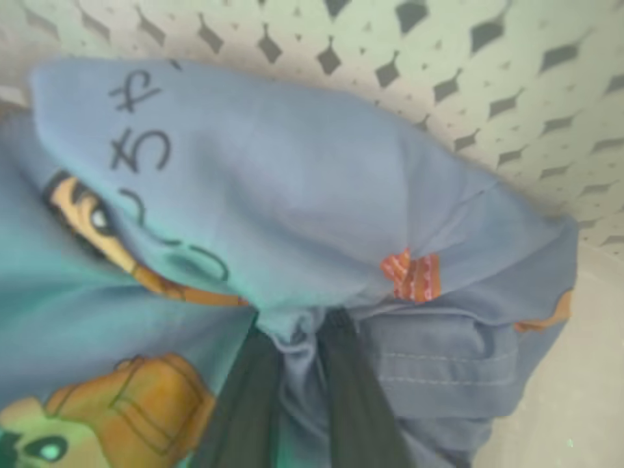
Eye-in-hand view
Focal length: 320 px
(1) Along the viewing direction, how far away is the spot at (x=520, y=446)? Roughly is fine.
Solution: 0.10 metres.
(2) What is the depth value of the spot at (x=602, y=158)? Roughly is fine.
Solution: 0.07 metres.
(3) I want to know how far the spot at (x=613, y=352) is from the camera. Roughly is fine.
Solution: 0.10 metres.
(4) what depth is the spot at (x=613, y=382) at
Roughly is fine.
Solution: 0.10 metres.
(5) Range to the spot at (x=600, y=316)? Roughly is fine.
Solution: 0.10 metres.
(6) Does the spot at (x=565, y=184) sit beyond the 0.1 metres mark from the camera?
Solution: Nope.
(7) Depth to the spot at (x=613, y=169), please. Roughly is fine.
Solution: 0.07 metres.
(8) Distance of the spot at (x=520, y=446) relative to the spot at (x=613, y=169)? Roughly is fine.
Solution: 0.09 metres.
